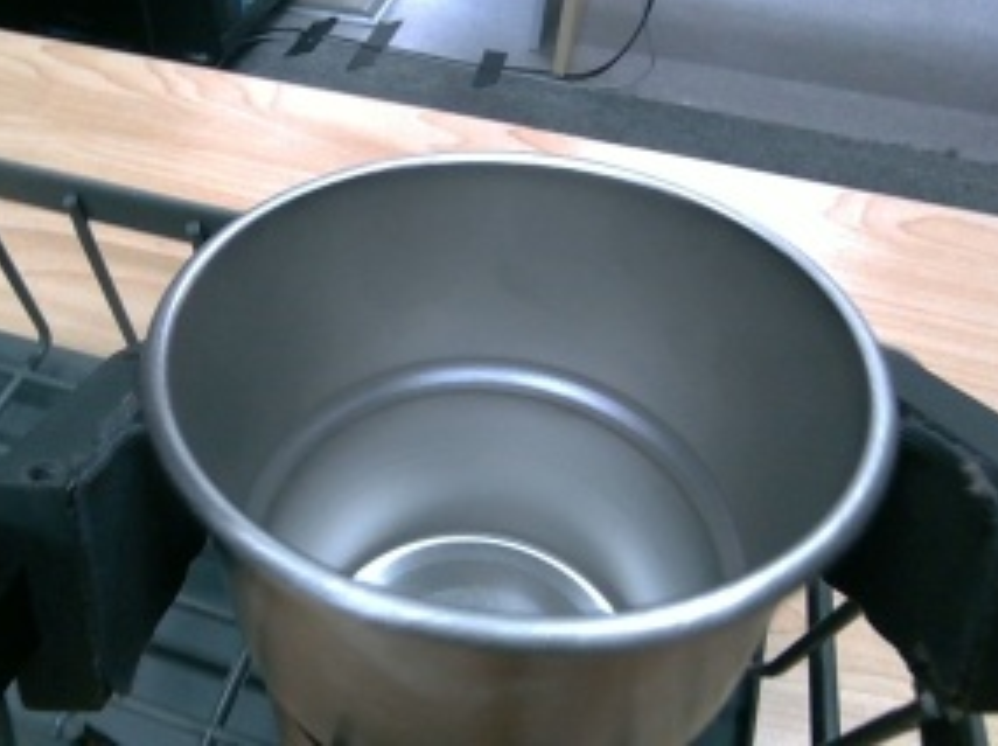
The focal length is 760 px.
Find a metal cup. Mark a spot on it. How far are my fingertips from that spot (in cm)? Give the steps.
Where the fingertips would meet: at (492, 369), depth ≈ 11.2 cm
Metal cup: at (520, 394), depth ≈ 11.9 cm
Forward = object depth - fingertip depth = 11.9 - 11.2 = 0.7 cm
Right of the fingertips ≈ 0.5 cm
Down from the fingertips ≈ 0.4 cm
Distance = sqrt(forward^2 + right^2 + down^2) = sqrt(0.7^2 + 0.5^2 + 0.4^2) = 0.9 cm
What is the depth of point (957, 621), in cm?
6.7
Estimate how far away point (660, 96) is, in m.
1.577
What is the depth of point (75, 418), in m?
0.073
